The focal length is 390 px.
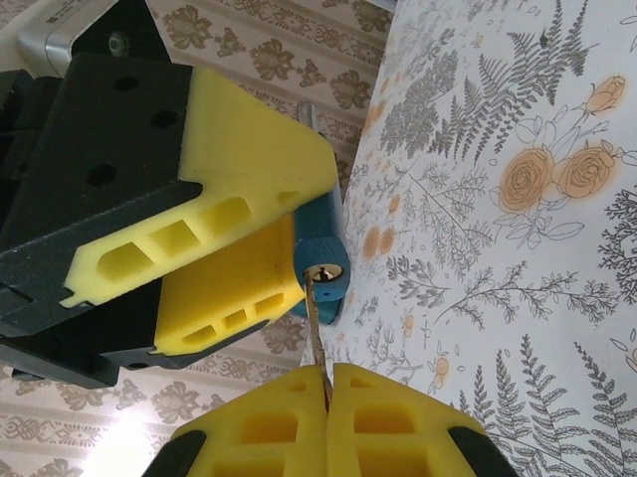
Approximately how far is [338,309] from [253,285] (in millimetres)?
363

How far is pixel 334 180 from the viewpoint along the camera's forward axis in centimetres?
9.5

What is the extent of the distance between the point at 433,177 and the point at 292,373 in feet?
0.937

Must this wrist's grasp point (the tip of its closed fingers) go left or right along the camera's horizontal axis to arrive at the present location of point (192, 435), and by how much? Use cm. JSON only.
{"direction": "left", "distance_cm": 2.2}

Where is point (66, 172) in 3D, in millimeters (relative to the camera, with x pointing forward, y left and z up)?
(73, 49, 13)

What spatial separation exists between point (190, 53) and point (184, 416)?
569 mm

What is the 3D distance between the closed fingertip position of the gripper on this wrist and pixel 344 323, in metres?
0.356

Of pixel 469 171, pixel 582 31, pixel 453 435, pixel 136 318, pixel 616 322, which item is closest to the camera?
pixel 453 435

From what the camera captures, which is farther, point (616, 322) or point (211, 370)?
point (211, 370)

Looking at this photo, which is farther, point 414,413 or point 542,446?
point 542,446

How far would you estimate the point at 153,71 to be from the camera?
89 millimetres

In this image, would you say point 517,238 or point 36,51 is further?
point 517,238

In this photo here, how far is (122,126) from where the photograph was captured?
79 millimetres

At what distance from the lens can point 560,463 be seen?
0.164 metres

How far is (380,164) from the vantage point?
1.535 ft

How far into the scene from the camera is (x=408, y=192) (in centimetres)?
37.5

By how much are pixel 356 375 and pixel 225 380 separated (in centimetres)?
60.0

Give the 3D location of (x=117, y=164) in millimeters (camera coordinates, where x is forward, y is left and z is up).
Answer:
(74, 39, 14)

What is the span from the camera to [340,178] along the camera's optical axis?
0.660 m

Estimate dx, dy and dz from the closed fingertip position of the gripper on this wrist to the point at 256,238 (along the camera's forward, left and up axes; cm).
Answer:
(3.4, 2.2, 3.5)

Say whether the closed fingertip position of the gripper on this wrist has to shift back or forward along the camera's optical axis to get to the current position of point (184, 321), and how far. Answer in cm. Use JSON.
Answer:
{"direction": "forward", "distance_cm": 2.1}

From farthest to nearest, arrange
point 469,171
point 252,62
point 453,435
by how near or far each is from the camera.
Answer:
point 252,62, point 469,171, point 453,435

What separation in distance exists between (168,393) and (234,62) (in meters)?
0.530

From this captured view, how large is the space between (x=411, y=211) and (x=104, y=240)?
0.314m

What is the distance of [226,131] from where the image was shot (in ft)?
0.269

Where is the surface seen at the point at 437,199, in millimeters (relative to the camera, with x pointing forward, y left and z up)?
(320, -96, 32)

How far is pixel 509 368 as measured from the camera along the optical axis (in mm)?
204
